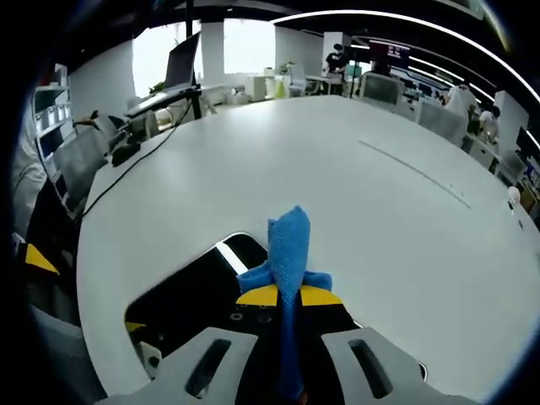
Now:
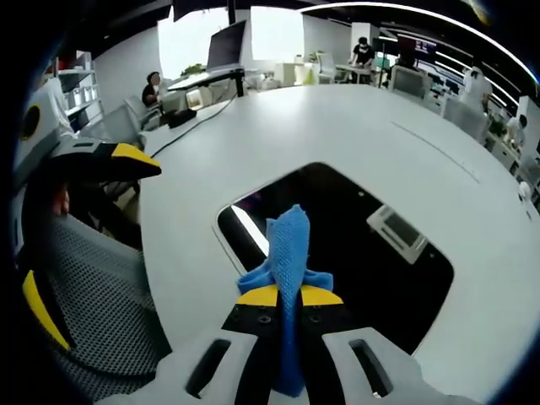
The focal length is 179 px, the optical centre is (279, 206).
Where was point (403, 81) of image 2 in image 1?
[375, 88]
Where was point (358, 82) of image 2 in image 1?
[329, 93]
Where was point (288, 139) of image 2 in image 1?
[218, 188]
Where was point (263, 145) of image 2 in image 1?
[187, 200]
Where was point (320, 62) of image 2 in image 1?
[290, 74]
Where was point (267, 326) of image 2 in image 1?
on the gripper
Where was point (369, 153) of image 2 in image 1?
[327, 200]
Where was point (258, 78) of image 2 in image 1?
[229, 92]
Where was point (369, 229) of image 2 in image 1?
hidden
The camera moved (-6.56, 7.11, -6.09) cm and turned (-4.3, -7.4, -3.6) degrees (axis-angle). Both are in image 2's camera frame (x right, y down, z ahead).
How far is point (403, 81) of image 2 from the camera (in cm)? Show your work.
Match in image 1: (375, 88)
Lens distortion: too large to triangulate
Estimated depth: about 124.1 cm
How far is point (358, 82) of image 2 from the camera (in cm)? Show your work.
Match in image 1: (329, 93)
Lens distortion: too large to triangulate
Estimated depth: about 272.2 cm
